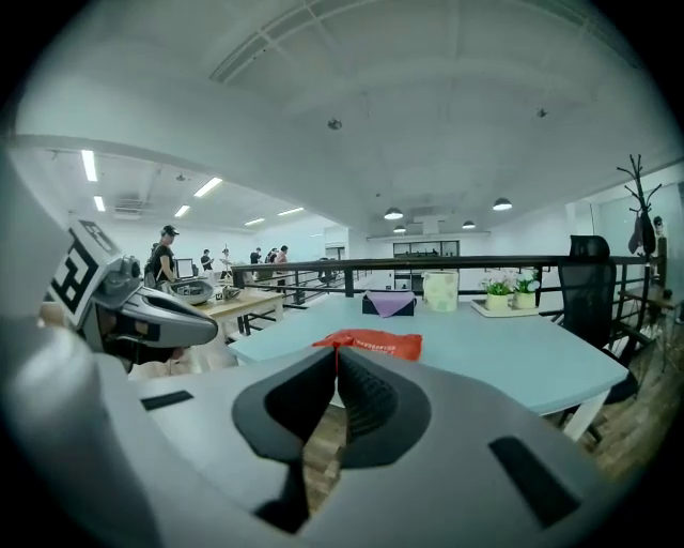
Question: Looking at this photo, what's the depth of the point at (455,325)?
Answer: That's 53 centimetres.

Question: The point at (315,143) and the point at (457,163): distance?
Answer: They're about 340 centimetres apart.

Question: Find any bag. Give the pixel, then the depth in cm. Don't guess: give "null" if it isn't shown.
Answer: (371,341), 45 centimetres

